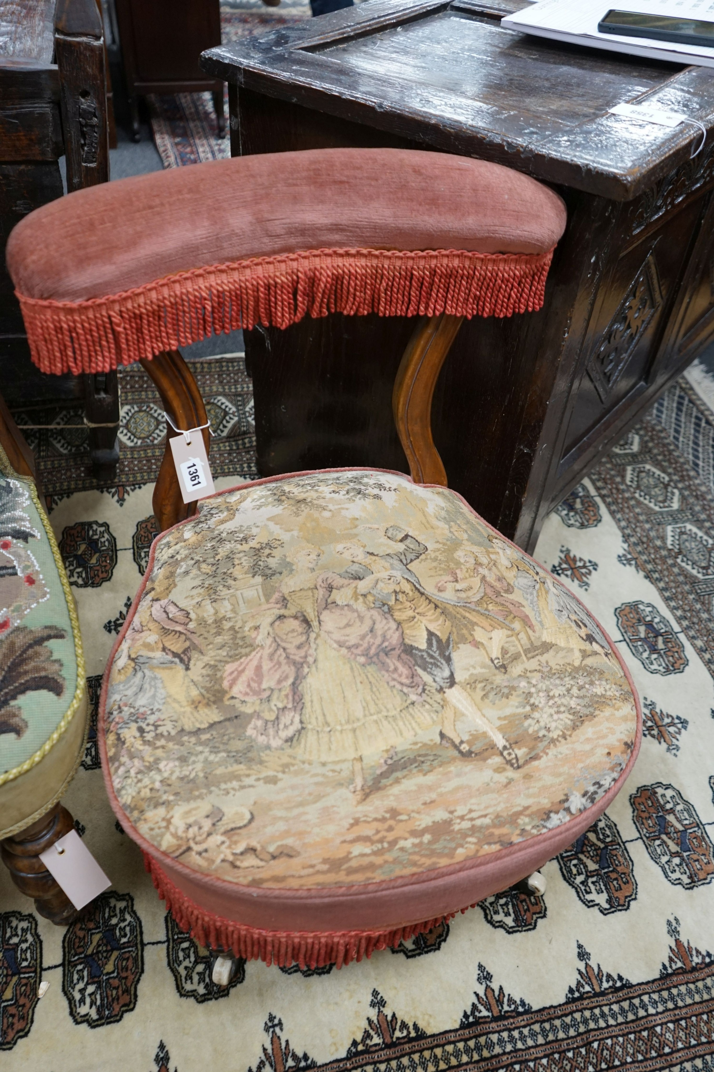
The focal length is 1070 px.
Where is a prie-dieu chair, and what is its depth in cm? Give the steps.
Position in the image: (329, 593)
Edges: (258, 155), (393, 940)
Size in the image = sqrt((393 - 258)^2 + (940 - 155)^2) = 797 px
Physical size: about 69.4 cm
Distance = focal length * physical size / size in the image = 1070 * 69.4 / 797 = 93.2 cm
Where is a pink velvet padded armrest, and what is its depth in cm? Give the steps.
Position in the image: (277, 218)
Edges: (7, 243), (551, 192)
Size in the image = sqrt((551 - 7)^2 + (243 - 192)^2) = 546 px
Physical size: about 45.6 cm
Distance = focal length * physical size / size in the image = 1070 * 45.6 / 546 = 89.4 cm
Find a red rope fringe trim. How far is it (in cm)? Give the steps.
Position in the image: (278, 301)
Edges: (30, 331), (548, 267)
Size in the image = sqrt((548 - 30)^2 + (331 - 267)^2) = 522 px
Physical size: about 45.0 cm
Distance = focal length * physical size / size in the image = 1070 * 45.0 / 522 = 92.2 cm
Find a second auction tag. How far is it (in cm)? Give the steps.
Position in the image: (75, 869)
Edges: (56, 842), (93, 897)
Size in the image = sqrt((93 - 56)^2 + (897 - 842)^2) = 66 px
Physical size: about 6.8 cm
Distance = focal length * physical size / size in the image = 1070 * 6.8 / 66 = 110.2 cm
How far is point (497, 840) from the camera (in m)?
0.89
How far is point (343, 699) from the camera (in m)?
0.93
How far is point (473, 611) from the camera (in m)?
1.00
